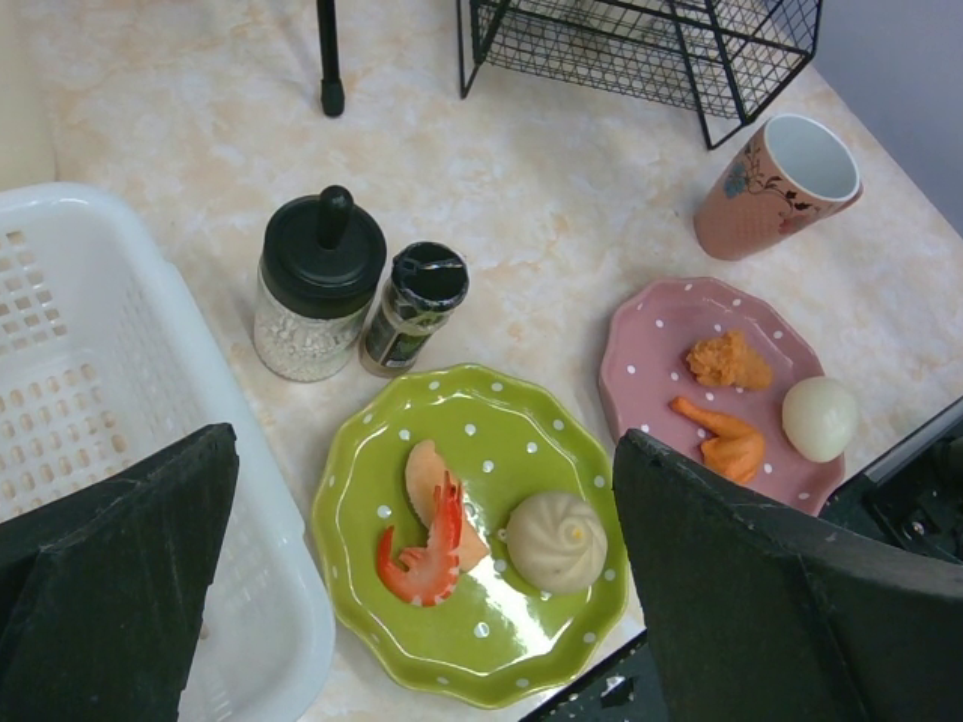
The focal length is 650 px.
Would the mug be cut away before the middle if you cropped the photo bit by bit from its right side?
yes
Does hugging the left side of the frame give less or more clearance from the mug than hugging the right side?
more
